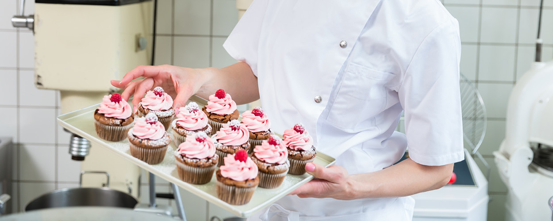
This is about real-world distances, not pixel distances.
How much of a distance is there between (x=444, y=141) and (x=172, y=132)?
661 mm

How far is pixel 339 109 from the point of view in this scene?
41.2 inches

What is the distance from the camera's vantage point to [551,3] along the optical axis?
2135mm

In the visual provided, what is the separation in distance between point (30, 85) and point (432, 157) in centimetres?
200

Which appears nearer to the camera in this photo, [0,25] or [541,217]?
[541,217]

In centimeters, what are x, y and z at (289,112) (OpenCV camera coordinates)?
(3, 0, 110)

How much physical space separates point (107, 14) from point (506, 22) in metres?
1.78

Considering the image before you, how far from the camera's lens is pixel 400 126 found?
2215 mm

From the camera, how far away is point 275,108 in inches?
45.2

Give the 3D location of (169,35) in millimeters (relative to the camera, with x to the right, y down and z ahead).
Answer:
(-508, -355, 2150)

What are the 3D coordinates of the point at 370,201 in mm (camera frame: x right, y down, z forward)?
(226, 219, 1089)

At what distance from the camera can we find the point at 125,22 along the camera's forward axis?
1.60m

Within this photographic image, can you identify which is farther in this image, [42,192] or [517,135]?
[42,192]

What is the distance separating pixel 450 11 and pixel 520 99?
1.91 ft

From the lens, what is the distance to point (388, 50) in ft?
3.22

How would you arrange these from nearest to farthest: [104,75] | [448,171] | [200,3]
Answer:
[448,171], [104,75], [200,3]

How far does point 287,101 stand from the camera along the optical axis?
1099mm

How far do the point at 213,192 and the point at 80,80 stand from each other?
851 millimetres

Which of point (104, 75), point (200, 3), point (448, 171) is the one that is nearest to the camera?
point (448, 171)

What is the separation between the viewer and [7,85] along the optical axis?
2.21m

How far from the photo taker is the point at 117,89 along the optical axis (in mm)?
1582

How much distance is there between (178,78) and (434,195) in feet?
3.65

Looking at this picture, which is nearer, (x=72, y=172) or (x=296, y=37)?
(x=296, y=37)
